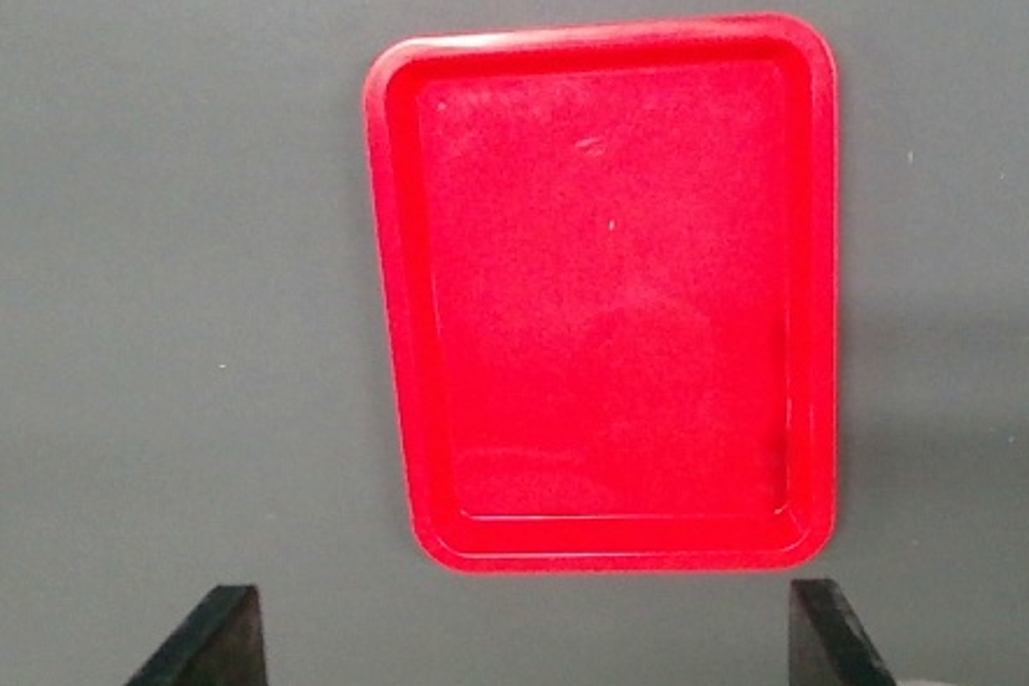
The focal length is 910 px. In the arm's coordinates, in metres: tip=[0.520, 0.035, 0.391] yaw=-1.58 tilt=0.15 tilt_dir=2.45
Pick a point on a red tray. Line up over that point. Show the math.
Red tray: pixel (604, 198)
Going straight down, the gripper lands at: (632, 269)
Gap right in the picture ~ -0.017 m
Gap up in the picture ~ 0.044 m
Picture right, in the arm's axes = (cos(yaw), sin(yaw)) = (cos(-1.58), sin(-1.58)) = (-0.009, -1.000)
Picture up, in the arm's axes = (-sin(yaw), cos(yaw)) = (1.000, -0.009)
Move = gap right * picture right + gap up * picture up = -0.017 * (-0.009, -1.000) + 0.044 * (1.000, -0.009) = (0.044, 0.017) m
Target = tip + move = (0.520, 0.035) + (0.044, 0.017) = (0.564, 0.052) m
Distance to move = sqrt(0.044**2 + 0.017**2) = 0.047 m
Already lined up (within 0.02 m)? 0.047 >= 0.02, so no
